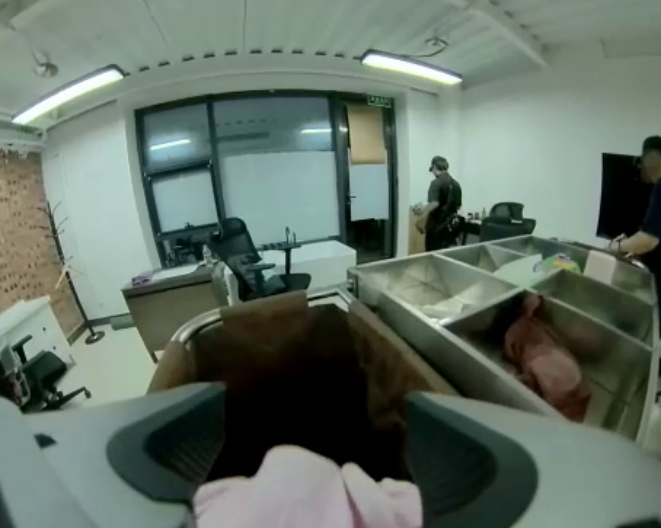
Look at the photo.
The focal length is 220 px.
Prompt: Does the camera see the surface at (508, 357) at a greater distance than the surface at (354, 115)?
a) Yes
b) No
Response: b) No

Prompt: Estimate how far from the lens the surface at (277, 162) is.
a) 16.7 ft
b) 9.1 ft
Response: b) 9.1 ft

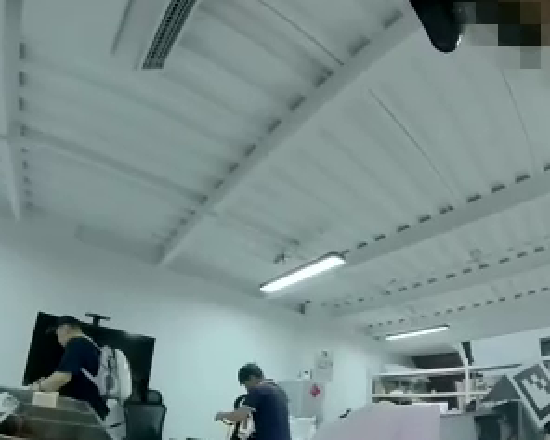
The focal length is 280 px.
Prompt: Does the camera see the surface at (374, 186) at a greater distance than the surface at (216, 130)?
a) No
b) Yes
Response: b) Yes

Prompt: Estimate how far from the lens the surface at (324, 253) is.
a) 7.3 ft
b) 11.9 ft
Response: b) 11.9 ft

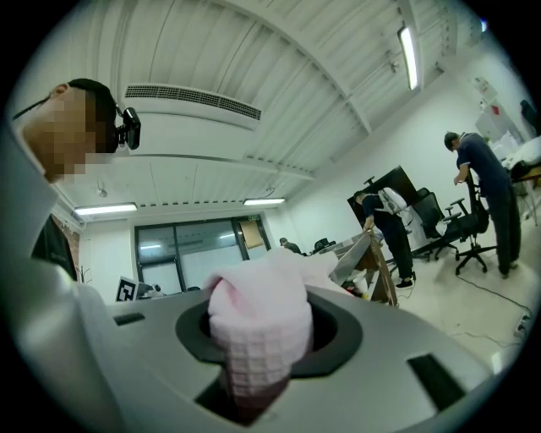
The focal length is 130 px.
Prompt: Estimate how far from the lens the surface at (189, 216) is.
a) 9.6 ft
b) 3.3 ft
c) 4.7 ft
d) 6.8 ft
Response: a) 9.6 ft

